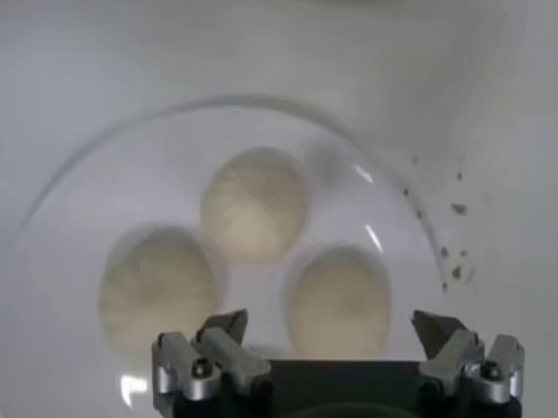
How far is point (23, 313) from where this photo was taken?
308 millimetres

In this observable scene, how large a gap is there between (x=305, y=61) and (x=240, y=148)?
93 millimetres

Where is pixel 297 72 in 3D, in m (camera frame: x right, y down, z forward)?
(0.016, -0.110, 0.355)

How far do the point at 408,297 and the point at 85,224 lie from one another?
0.803 feet

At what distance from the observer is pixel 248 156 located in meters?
0.335

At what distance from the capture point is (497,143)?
364 mm

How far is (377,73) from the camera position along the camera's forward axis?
14.24 inches

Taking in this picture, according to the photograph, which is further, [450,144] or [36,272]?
[450,144]

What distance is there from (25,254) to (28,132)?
0.089 m

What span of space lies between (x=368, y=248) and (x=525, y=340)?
155mm

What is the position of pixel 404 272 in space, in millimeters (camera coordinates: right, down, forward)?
(98, 49, 334)

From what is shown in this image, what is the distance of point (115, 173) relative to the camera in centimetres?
32.2

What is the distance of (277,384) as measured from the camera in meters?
0.152

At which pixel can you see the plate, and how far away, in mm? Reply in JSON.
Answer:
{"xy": [55, 236], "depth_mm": 315}

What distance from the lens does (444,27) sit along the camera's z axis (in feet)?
1.226

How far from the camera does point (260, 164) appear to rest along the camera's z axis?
336 millimetres

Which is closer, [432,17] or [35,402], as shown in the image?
[35,402]
